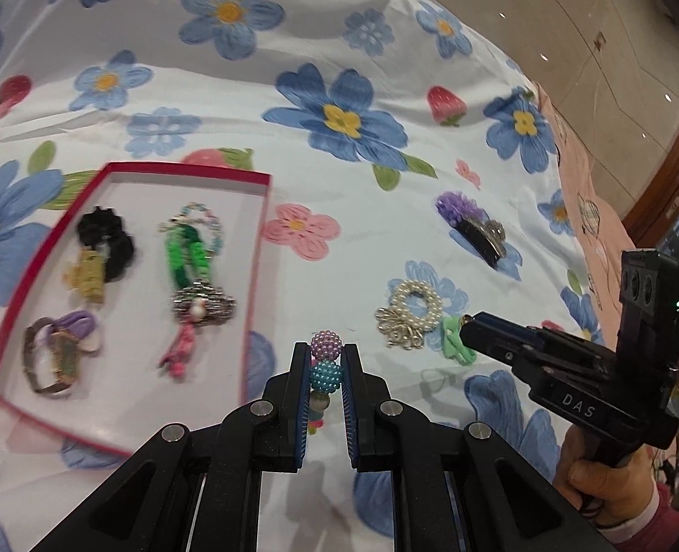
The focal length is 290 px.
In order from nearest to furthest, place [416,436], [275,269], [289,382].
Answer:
[416,436] → [289,382] → [275,269]

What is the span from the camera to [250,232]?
0.28 metres

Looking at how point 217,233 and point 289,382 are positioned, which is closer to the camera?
point 289,382

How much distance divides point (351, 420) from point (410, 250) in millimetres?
278

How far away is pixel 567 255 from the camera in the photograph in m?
0.55

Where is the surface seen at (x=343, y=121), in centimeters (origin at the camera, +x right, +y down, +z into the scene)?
(1.1, -28.4, 48.2)

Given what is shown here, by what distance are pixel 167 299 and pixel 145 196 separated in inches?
5.68

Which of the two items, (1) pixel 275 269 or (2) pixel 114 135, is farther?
(2) pixel 114 135

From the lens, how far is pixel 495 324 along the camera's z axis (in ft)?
0.61

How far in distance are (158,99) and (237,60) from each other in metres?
0.15

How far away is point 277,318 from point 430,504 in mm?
193

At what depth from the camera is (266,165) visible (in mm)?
336

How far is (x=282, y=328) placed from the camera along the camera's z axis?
0.22 meters

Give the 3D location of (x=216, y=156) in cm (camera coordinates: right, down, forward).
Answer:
(-15.2, -15.0, 31.9)

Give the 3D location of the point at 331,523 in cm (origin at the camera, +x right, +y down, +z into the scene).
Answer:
(-0.2, 13.9, 12.0)

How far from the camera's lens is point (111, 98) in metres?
0.28

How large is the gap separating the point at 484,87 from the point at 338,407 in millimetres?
774

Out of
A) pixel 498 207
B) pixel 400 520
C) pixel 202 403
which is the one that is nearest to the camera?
pixel 400 520

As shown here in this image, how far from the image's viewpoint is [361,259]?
0.30 m

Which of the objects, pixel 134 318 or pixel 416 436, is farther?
pixel 134 318

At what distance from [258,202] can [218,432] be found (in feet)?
0.90

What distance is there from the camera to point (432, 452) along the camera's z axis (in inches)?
2.41

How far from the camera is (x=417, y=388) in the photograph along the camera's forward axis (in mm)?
223
